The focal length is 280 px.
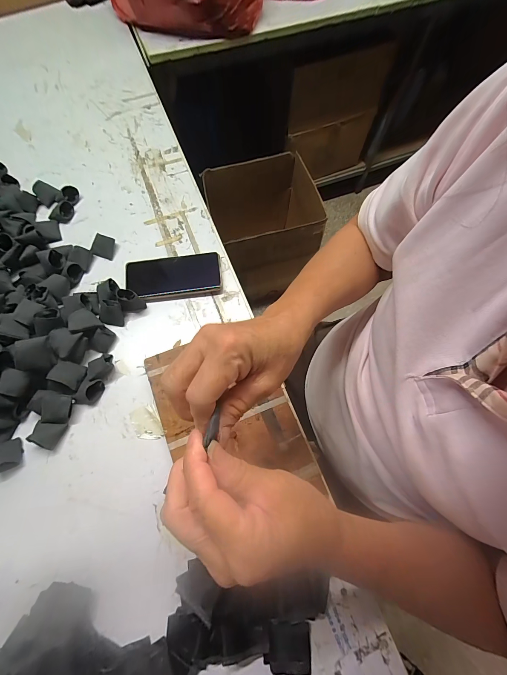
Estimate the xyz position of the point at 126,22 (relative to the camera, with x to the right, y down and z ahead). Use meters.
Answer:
(-0.322, -0.799, 0.713)

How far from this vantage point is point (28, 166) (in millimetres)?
582

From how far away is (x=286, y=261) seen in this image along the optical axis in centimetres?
107.4

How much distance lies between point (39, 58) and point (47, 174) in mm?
337

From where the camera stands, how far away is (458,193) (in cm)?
19.5

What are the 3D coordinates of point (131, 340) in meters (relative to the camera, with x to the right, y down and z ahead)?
(-0.197, 0.004, 0.454)

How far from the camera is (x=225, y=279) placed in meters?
0.493

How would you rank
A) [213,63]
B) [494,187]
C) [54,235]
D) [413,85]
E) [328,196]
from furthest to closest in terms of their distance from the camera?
[328,196] → [413,85] → [213,63] → [54,235] → [494,187]

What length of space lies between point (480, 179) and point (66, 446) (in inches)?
20.93

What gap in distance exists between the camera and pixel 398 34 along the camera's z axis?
917 mm

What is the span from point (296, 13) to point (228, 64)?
0.204m

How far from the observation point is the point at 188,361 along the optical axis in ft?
0.602

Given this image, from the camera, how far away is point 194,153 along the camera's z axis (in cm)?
110.4

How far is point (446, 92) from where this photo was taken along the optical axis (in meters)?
1.213

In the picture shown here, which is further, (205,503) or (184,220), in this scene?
(184,220)

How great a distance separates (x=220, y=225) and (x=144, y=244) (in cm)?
79.8

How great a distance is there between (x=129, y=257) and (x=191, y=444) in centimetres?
43.6

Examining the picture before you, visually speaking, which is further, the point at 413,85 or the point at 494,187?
the point at 413,85

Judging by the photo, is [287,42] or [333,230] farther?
[333,230]

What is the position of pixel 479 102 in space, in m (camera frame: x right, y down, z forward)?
(0.153, -0.160, 0.191)

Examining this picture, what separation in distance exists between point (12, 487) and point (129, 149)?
63.3 centimetres

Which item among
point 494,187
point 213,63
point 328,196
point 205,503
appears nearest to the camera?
point 205,503

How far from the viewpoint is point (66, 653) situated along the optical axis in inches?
11.55
